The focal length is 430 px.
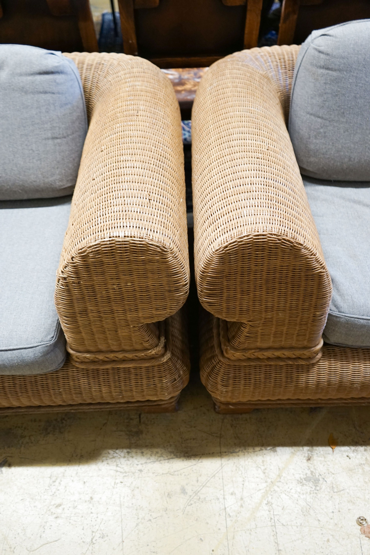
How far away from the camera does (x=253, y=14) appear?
1270mm

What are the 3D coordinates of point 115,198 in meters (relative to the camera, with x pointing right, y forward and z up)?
(-0.13, 0.78, 0.14)

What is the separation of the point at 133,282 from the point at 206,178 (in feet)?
0.93

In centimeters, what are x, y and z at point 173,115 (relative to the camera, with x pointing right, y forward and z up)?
(-3, 105, 40)

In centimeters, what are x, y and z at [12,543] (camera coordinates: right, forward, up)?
(-39, 96, -60)

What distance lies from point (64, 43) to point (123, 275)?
0.94 metres

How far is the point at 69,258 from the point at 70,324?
0.15 meters

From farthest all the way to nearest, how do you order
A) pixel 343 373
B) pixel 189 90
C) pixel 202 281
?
pixel 189 90 → pixel 343 373 → pixel 202 281

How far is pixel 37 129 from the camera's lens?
1.05 metres

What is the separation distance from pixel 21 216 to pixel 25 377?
0.42 metres

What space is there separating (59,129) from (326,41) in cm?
69

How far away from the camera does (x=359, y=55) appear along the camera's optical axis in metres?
1.01

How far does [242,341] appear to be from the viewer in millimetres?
895

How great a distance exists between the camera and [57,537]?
3.17 feet

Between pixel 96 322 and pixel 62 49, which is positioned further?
pixel 62 49

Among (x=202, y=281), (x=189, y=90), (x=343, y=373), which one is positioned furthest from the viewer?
(x=189, y=90)

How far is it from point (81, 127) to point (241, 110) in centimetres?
42

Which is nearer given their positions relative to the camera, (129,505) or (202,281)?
(202,281)

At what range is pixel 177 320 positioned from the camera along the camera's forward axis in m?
1.04

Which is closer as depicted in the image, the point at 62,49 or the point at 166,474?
the point at 166,474

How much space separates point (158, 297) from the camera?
2.61 feet

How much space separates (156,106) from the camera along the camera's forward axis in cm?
100

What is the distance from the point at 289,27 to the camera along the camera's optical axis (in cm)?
129
